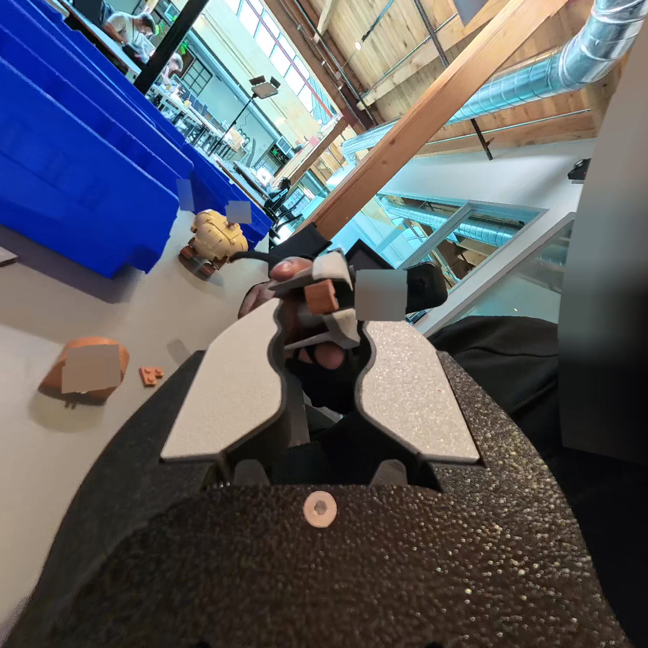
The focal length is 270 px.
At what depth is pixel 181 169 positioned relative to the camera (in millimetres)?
373

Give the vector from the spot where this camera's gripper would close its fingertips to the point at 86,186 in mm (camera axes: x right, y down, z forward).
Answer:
(-170, -89, 53)

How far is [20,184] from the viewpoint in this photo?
0.614ft

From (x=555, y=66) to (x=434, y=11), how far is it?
224.3 cm

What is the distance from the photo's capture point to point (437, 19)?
293.8 cm

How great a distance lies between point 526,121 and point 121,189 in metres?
4.23

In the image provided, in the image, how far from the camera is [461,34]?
8.360 feet

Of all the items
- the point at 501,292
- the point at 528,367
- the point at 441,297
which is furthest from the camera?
the point at 501,292

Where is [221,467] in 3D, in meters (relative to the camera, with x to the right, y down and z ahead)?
(-0.023, 0.033, 0.062)

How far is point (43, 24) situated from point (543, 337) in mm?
848

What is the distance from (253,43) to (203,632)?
7.19 meters

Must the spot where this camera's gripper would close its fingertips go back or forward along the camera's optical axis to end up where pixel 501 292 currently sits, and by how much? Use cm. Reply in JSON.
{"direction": "forward", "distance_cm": 201.7}

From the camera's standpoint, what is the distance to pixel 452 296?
2.30 metres

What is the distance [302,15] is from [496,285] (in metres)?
5.66

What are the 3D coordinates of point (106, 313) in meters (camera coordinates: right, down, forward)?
(-0.173, -0.008, 0.217)

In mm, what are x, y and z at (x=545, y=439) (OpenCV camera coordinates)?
(207, 108, 255)

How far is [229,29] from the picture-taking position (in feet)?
15.68

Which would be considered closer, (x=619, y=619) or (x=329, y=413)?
(x=619, y=619)

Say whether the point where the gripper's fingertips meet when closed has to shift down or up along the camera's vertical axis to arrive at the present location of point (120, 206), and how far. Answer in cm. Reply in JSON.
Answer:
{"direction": "up", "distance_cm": 8.0}

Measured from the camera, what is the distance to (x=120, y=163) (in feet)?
0.63

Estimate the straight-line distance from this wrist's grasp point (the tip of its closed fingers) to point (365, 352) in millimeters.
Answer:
53

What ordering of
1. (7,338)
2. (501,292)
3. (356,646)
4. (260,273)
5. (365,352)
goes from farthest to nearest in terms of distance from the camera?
(501,292)
(260,273)
(7,338)
(365,352)
(356,646)

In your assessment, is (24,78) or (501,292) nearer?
(24,78)

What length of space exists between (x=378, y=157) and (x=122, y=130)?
1.57 m

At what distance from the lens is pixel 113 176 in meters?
0.20

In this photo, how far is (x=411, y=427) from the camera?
0.07 m
